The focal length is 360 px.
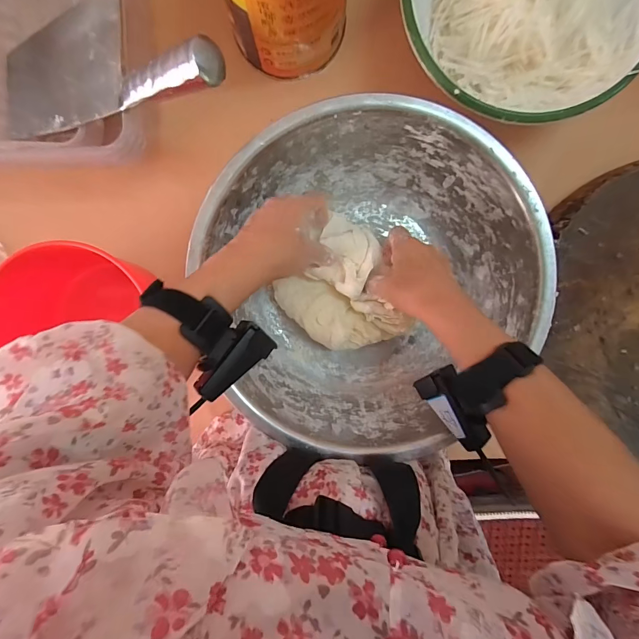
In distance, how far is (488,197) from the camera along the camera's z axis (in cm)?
37.1

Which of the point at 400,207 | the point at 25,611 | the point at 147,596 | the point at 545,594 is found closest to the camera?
the point at 25,611

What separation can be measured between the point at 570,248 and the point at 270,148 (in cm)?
34.3

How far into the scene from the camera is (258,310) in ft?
1.45

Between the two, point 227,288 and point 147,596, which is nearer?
point 147,596

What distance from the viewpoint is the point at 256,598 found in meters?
0.15

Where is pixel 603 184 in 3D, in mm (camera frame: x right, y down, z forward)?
(309, -148, 402)

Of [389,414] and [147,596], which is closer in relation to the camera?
[147,596]

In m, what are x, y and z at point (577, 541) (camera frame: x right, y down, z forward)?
(0.158, 0.136, 0.225)

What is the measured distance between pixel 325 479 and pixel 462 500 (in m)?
0.20

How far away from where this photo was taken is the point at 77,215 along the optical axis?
44.8 cm

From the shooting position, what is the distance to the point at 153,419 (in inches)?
8.83

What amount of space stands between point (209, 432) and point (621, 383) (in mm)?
494

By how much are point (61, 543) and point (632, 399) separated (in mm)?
543

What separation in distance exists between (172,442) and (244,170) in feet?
0.80

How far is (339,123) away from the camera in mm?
341

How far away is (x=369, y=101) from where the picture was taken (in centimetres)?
32.5

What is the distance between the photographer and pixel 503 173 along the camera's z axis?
338 millimetres

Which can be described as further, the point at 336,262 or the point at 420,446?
the point at 336,262

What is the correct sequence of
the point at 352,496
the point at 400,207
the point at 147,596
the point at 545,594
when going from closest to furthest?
the point at 147,596 → the point at 545,594 → the point at 352,496 → the point at 400,207

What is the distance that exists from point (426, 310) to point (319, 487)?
174 millimetres

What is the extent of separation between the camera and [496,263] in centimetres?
39.8

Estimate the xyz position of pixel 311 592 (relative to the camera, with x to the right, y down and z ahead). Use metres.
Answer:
(-0.003, 0.121, 0.161)
